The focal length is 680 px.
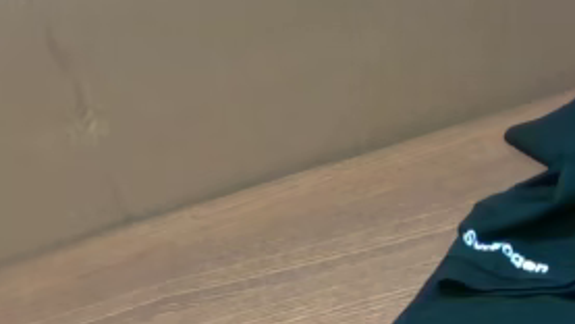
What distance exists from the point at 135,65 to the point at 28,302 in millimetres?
226

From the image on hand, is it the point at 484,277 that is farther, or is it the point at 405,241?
the point at 405,241

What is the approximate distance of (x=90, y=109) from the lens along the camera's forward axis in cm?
58.8

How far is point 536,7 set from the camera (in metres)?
0.617

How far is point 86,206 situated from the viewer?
63.0cm

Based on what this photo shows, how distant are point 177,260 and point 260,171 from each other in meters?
0.135

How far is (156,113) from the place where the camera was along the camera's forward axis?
0.601 metres

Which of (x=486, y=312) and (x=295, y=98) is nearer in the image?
(x=486, y=312)

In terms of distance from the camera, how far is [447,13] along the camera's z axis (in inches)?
23.84

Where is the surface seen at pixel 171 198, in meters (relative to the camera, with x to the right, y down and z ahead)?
(-0.113, 0.035, 0.641)

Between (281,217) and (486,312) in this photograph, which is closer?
(486,312)

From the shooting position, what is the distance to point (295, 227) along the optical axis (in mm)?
549

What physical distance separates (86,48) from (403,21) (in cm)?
27.2

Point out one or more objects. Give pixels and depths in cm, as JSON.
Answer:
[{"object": "brown cardboard wall", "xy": [158, 25], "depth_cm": 56.6}]

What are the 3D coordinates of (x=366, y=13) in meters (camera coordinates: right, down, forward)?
(0.064, -0.124, 0.593)

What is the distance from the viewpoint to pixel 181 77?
59.0 cm

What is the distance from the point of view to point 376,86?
0.624 metres

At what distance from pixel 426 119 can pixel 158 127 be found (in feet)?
0.807
